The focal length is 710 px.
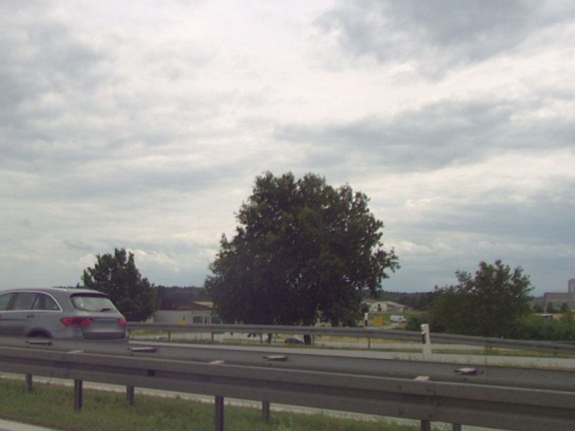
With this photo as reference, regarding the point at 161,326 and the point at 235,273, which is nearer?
the point at 161,326

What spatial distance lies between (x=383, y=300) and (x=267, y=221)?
332 inches

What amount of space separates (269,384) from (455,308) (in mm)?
67272

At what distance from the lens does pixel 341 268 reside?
1523 inches

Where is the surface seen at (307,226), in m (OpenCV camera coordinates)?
(0.94, 0.58, 38.58)

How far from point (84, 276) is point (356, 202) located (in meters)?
31.9

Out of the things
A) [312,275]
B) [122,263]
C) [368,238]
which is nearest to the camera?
[312,275]

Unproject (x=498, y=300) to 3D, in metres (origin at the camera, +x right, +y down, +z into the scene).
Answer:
(18.86, 7.86, 70.96)

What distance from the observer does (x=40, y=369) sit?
765 centimetres

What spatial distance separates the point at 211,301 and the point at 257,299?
8.92 feet

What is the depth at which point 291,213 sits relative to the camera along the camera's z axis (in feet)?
140

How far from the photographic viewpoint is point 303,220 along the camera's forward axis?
127 feet

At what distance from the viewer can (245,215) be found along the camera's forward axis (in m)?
41.7

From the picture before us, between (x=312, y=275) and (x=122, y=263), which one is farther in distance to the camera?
(x=122, y=263)

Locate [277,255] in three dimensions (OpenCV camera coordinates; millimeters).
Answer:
(-591, 2112, 39072)

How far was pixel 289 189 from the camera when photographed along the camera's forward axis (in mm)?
41596

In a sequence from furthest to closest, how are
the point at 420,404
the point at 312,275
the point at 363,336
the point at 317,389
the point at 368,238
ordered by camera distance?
the point at 368,238 > the point at 312,275 > the point at 363,336 > the point at 317,389 > the point at 420,404

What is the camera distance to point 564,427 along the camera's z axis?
204 inches

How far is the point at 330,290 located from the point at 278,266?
3.12 meters

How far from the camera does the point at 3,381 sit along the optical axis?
10.9m

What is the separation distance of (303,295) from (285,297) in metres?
1.15

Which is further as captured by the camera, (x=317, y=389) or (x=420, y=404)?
(x=317, y=389)

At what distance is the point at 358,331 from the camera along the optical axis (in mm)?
26776
